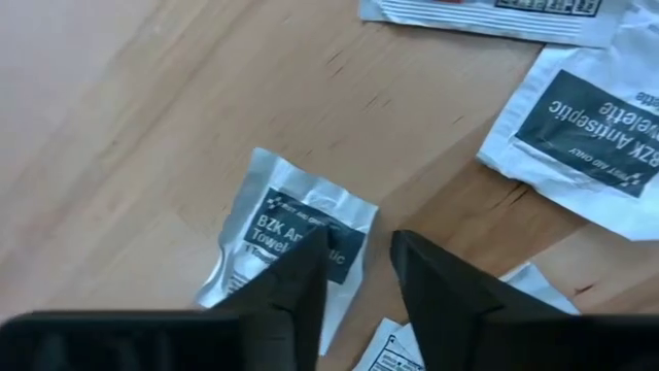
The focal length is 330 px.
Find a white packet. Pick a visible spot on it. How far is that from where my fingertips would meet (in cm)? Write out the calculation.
Where the fingertips would meet: at (362, 246), depth ≈ 11.0 cm
White packet: at (578, 22), depth ≈ 8.3 cm
Forward = object depth - fingertip depth = 8.3 - 11.0 = -2.7 cm
Right of the fingertips ≈ 5.2 cm
Down from the fingertips ≈ -6.1 cm
Distance = √(forward² + right² + down²) = √((-2.7)² + 5.2² + (-6.1)²) = 8.5 cm
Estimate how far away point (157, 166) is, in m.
0.111
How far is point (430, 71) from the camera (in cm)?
9.2
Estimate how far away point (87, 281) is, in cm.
12.9
